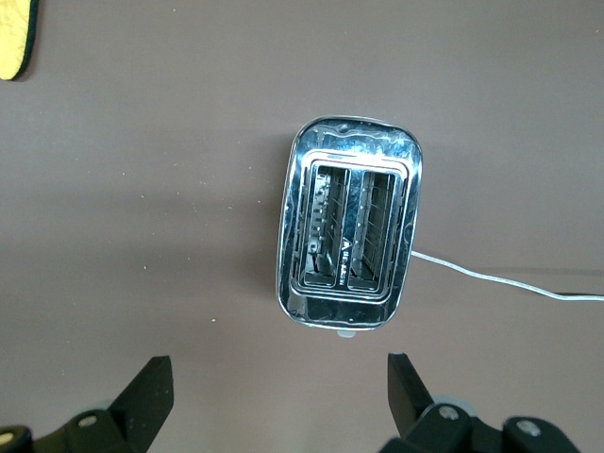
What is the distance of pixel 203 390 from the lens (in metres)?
0.640

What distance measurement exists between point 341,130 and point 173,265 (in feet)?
1.212

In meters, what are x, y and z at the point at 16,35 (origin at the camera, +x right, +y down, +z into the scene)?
(-0.429, -0.287, 0.541)

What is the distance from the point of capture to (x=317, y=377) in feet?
2.100

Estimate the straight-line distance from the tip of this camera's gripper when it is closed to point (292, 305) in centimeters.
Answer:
27.1

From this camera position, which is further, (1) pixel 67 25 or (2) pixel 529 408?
(2) pixel 529 408

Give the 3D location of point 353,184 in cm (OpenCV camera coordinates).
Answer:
(5.5, -4.9, 40.9)

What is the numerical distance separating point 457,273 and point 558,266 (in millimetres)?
174

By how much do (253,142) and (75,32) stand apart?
1.019ft

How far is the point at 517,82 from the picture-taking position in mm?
566

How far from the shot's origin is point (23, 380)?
632 mm

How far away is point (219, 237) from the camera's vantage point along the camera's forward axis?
597mm

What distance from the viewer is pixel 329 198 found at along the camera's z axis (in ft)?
1.444

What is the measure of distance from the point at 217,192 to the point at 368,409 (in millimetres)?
463

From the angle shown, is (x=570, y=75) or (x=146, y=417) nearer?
(x=146, y=417)

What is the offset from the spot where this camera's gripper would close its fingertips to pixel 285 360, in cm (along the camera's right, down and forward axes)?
(-2.2, 17.0, 46.9)

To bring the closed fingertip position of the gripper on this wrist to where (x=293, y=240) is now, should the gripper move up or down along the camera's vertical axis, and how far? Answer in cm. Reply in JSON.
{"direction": "up", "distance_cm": 4.6}

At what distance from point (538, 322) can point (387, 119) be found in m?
0.438

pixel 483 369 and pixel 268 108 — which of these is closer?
pixel 268 108

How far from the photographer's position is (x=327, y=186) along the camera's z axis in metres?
0.434

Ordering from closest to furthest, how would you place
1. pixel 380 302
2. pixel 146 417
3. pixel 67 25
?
pixel 146 417 → pixel 380 302 → pixel 67 25

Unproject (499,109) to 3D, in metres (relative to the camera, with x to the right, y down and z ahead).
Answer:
(0.308, -0.186, 0.572)

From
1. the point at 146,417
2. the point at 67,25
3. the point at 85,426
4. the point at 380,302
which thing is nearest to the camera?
the point at 85,426

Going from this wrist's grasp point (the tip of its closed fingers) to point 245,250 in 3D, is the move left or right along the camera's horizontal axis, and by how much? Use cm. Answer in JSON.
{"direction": "left", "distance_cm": 8.5}

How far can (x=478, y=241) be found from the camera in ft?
1.986

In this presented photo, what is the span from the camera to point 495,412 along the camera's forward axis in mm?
657

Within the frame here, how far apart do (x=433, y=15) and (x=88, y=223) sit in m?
0.632
